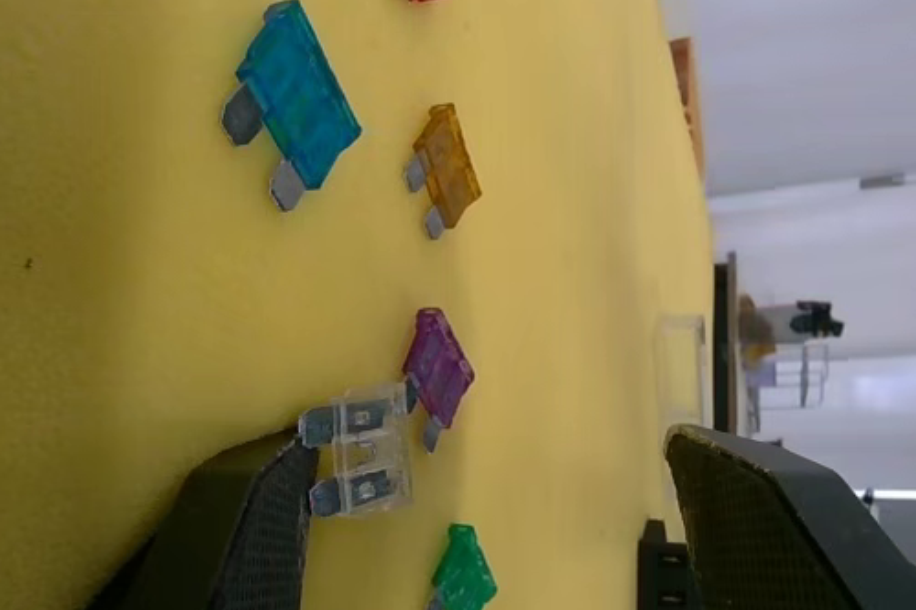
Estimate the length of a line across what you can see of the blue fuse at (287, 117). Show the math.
Actual size: about 1.9 cm
Edge pixels: (251, 44), (320, 183)
Size in pixels = sqrt((320 - 251)^2 + (183 - 44)^2) = 155 px
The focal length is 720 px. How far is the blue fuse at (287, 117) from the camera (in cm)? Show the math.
Distance from the camera = focal length * actual size / size in pixels = 720 * 1.9 / 155 = 8.8 cm
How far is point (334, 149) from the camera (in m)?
0.099
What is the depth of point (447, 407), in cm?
13.4
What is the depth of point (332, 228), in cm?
10.6
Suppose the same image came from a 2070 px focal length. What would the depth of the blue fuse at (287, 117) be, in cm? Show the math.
Distance from the camera = focal length * actual size / size in pixels = 2070 * 1.9 / 155 = 25.4 cm
